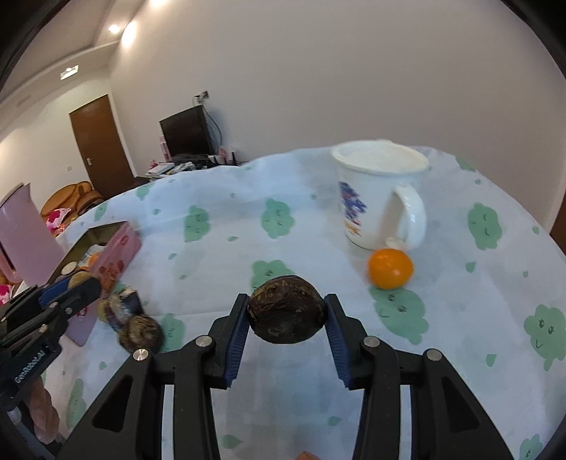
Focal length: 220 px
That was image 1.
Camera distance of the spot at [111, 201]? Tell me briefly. Approximately 338 mm.
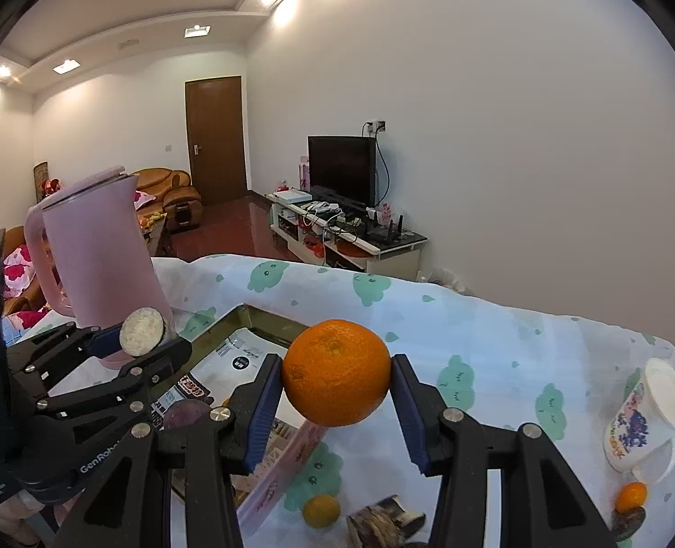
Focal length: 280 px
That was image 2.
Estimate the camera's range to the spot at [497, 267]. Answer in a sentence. The spot at [497, 267] sits about 1193 mm away.
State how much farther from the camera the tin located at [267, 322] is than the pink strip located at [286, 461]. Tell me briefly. Something like 144 mm.
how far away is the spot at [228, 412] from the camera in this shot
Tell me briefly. About 74 mm from the camera.
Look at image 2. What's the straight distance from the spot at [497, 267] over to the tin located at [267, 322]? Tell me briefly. Close to 1240 mm.
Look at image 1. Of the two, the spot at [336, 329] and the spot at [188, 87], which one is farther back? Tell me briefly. The spot at [188, 87], I'd say.
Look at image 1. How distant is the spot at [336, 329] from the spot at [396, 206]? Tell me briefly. 134 mm
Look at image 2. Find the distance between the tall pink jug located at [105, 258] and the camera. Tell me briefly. 221 mm.
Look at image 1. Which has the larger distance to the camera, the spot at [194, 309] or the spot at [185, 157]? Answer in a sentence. My answer is the spot at [185, 157].
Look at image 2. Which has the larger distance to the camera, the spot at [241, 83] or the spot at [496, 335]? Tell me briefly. the spot at [241, 83]
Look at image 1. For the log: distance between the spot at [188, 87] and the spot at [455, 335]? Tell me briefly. Just about 2224 mm.
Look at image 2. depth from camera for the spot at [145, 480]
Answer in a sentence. The spot at [145, 480] sits about 41 mm away.
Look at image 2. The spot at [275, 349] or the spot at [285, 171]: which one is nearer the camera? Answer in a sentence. The nearer one is the spot at [275, 349].
